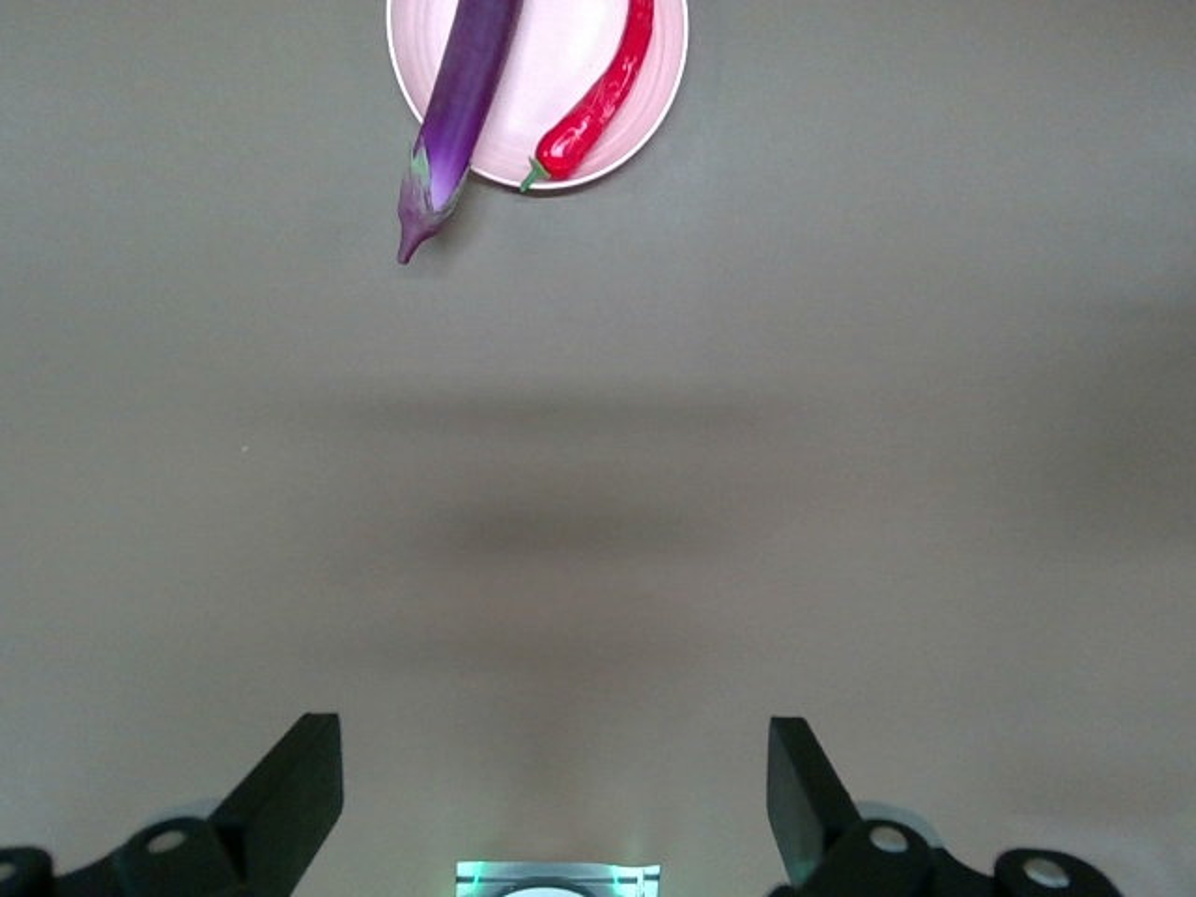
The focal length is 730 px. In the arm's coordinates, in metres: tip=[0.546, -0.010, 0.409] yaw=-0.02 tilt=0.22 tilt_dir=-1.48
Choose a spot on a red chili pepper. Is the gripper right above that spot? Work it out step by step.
Red chili pepper: pixel (563, 148)
Going straight down, the gripper lands at: (574, 377)
Offset right in the image ~ -0.002 m
Offset up in the image ~ 0.162 m
Image right, in the arm's axes = (cos(yaw), sin(yaw)) = (cos(-0.02), sin(-0.02)) = (1.000, -0.020)
Image up, in the arm's axes = (-sin(yaw), cos(yaw)) = (0.020, 1.000)
Move = offset right * image right + offset up * image up = -0.002 * (1.000, -0.020) + 0.162 * (0.020, 1.000) = (0.001, 0.162) m
Goal = tip + move = (0.546, -0.010) + (0.001, 0.162) = (0.547, 0.152) m
Length of the move = sqrt(0.001**2 + 0.162**2) = 0.162 m
Lined up (within 0.02 m)? 0.162 >= 0.02, so no
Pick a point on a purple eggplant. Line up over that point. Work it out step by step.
Purple eggplant: pixel (479, 47)
Going straight down, the gripper lands at: (574, 377)
Offset right in the image ~ -0.052 m
Offset up in the image ~ 0.221 m
Image right, in the arm's axes = (cos(yaw), sin(yaw)) = (cos(-0.02), sin(-0.02)) = (1.000, -0.020)
Image up, in the arm's axes = (-sin(yaw), cos(yaw)) = (0.020, 1.000)
Move = offset right * image right + offset up * image up = -0.052 * (1.000, -0.020) + 0.221 * (0.020, 1.000) = (-0.048, 0.222) m
Goal = tip + move = (0.546, -0.010) + (-0.048, 0.222) = (0.498, 0.212) m
Length of the move = sqrt((-0.048)**2 + 0.222**2) = 0.227 m
Lined up before moving (within 0.02 m)? 0.227 >= 0.02, so no
